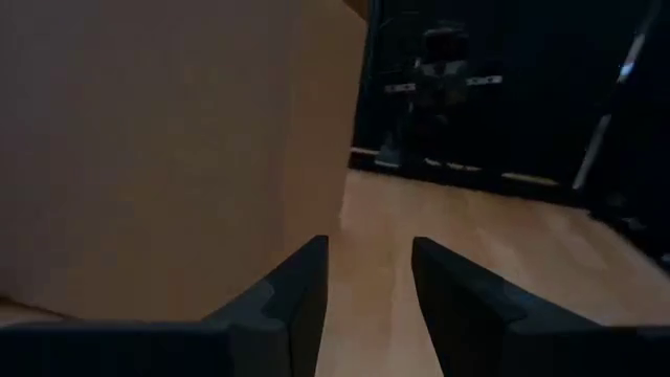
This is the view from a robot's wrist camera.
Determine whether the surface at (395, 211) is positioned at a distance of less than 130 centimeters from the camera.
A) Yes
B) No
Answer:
A) Yes
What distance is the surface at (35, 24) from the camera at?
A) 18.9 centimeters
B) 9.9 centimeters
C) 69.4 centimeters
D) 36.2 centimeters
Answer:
A) 18.9 centimeters
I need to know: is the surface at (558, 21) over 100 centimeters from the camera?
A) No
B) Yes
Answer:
A) No
